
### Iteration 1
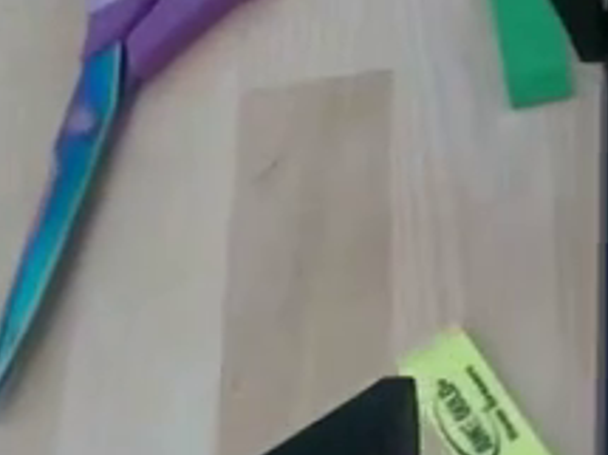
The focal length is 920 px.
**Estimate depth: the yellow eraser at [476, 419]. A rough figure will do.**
22cm


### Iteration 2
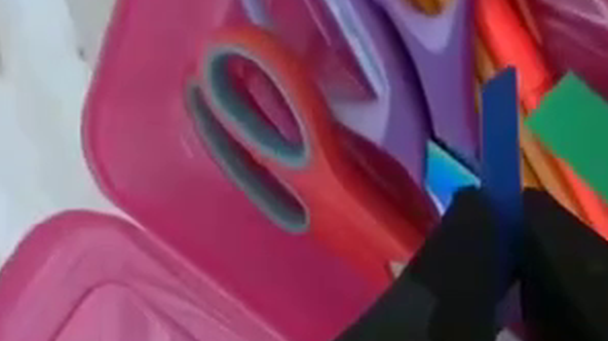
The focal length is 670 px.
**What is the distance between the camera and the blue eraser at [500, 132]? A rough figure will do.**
10cm

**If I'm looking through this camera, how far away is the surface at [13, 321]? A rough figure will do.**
25cm

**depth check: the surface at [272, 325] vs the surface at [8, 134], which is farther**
the surface at [8, 134]

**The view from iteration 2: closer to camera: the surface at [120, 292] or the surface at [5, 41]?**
the surface at [120, 292]

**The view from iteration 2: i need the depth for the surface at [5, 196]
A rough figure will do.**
33cm

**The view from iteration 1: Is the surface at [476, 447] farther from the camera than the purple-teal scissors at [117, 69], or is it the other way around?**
the purple-teal scissors at [117, 69]

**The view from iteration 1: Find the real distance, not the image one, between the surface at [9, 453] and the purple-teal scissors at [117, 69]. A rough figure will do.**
12cm

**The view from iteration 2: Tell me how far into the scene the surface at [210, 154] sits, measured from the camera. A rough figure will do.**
24cm

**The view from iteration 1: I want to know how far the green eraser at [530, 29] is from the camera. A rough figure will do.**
26cm

